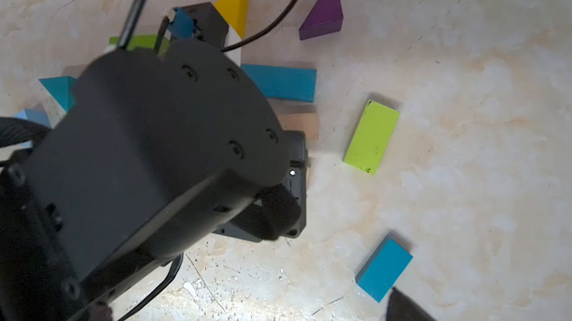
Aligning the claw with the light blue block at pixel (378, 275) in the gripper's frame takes 11 cm right and 14 cm down.
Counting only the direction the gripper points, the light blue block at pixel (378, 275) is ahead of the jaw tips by 14 cm.
